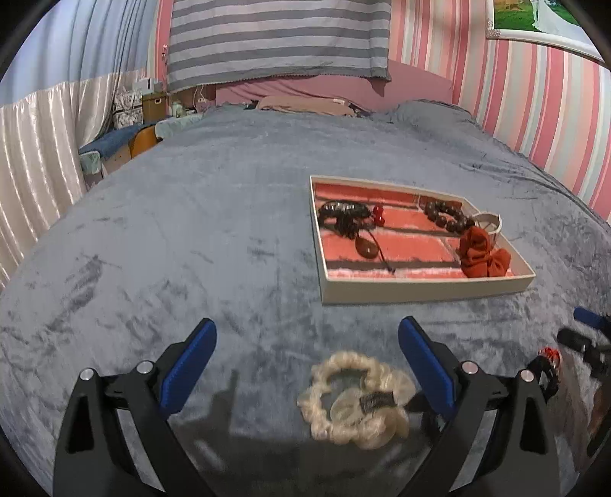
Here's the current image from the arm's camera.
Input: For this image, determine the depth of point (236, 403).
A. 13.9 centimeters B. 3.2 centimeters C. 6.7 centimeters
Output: A. 13.9 centimeters
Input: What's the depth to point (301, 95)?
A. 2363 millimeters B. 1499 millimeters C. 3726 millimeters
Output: B. 1499 millimeters
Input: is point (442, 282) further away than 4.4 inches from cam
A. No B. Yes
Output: B. Yes
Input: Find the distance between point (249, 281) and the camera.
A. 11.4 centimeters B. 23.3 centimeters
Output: B. 23.3 centimeters
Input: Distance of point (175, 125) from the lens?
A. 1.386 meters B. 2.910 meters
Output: A. 1.386 meters
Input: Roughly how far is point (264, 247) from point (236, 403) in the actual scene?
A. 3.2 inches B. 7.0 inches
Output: B. 7.0 inches
